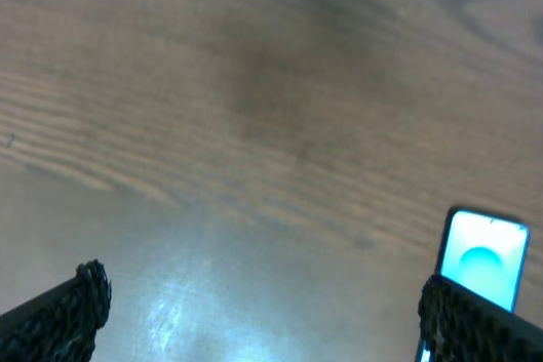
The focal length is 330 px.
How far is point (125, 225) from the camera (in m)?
0.297
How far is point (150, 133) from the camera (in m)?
0.300
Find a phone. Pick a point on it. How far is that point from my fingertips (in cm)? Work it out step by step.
Where the fingertips would meet: pixel (260, 295), depth ≈ 9.5 cm
Phone: pixel (481, 254), depth ≈ 30.5 cm
Ahead = object depth − fingertip depth = 30.5 − 9.5 = 21.0 cm
Right of the fingertips ≈ 20.2 cm
Down from the fingertips ≈ 3.7 cm
Straight-line distance = √(ahead² + right² + down²) = √(21.0² + 20.2² + 3.7²) = 29.4 cm
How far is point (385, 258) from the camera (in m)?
0.308
